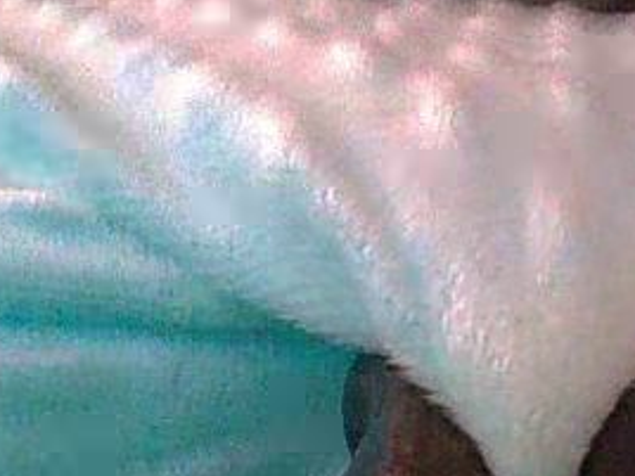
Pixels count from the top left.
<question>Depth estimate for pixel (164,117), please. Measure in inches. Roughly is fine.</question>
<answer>4 inches.</answer>
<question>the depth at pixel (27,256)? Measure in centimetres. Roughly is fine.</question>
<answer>11 centimetres.</answer>
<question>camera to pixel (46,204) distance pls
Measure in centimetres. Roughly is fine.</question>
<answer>11 centimetres.</answer>
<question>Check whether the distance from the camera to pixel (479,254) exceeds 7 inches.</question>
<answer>No.</answer>
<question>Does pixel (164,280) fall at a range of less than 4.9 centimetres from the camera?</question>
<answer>No.</answer>
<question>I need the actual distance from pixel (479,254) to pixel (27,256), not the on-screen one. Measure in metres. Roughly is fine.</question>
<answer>0.05 metres.</answer>
